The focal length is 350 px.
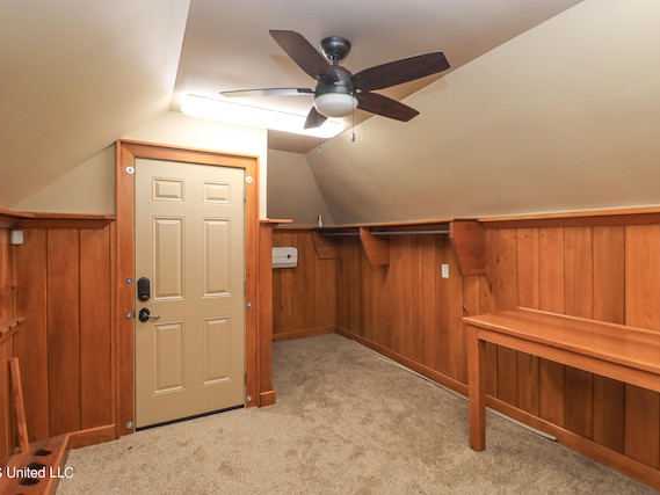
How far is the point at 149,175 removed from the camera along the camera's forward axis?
2.60 m

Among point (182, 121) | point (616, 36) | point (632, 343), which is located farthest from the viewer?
point (182, 121)

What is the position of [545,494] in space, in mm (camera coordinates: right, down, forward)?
(1132, 1295, 1814)

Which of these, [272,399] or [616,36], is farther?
[272,399]

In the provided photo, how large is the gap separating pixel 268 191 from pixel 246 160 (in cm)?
135

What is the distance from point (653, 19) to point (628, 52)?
141mm

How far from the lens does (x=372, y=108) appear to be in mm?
1929

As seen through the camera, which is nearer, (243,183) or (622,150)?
(622,150)

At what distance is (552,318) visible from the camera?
7.48 feet

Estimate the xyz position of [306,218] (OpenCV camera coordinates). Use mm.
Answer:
(-309, -394, 4844)

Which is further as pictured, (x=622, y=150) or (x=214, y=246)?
(x=214, y=246)

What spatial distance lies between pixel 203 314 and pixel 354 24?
2211mm

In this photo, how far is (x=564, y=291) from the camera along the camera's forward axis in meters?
2.32

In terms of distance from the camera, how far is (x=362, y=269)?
455 centimetres

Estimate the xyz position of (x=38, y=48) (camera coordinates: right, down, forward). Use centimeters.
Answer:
(-87, -59, 109)

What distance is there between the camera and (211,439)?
8.03 ft

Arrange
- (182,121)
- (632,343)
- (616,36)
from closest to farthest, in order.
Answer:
1. (616,36)
2. (632,343)
3. (182,121)

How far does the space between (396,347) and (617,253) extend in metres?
2.36

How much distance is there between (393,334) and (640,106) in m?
2.97

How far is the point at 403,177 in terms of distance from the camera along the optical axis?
3.14m

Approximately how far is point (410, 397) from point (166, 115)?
296cm

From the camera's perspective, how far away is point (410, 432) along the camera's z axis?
244 centimetres

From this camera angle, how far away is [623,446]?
6.47 ft
